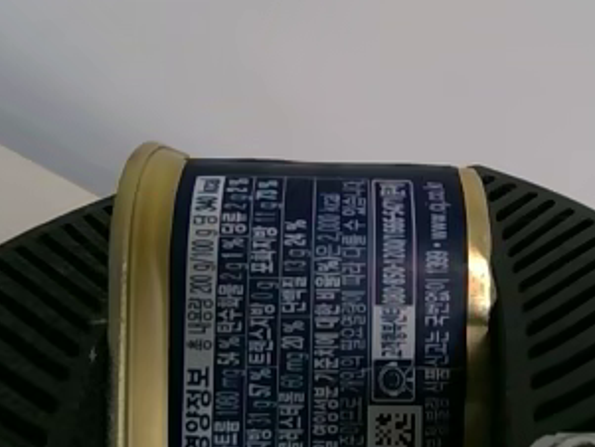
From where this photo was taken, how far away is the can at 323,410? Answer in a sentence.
I'd estimate 10.0 cm.
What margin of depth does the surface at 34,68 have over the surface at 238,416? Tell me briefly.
About 48.2 cm.
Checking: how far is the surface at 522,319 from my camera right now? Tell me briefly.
9.2 cm, roughly.
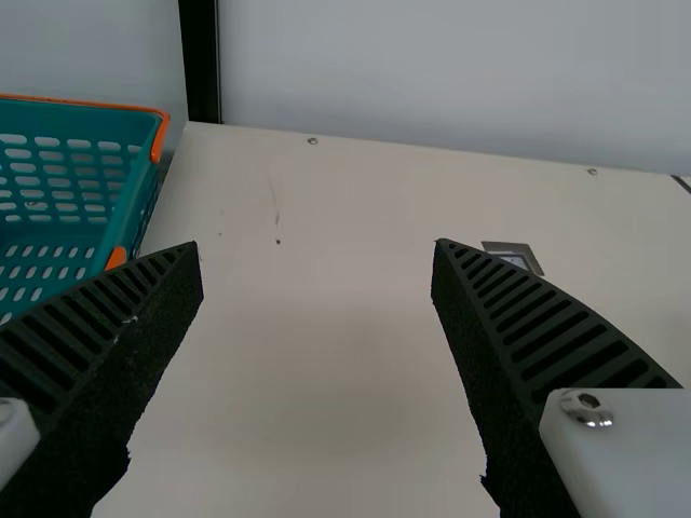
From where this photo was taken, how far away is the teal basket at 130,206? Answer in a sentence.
I'd estimate 34.2 cm.
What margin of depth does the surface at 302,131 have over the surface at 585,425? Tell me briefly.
About 60.0 cm.
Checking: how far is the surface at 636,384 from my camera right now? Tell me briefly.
7.6 cm, roughly.
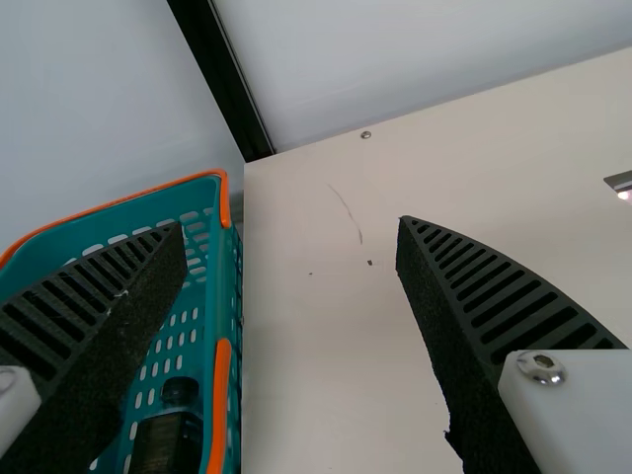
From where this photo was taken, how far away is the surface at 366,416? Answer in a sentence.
I'd estimate 28.4 cm.
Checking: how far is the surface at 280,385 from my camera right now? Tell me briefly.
31.7 cm, roughly.
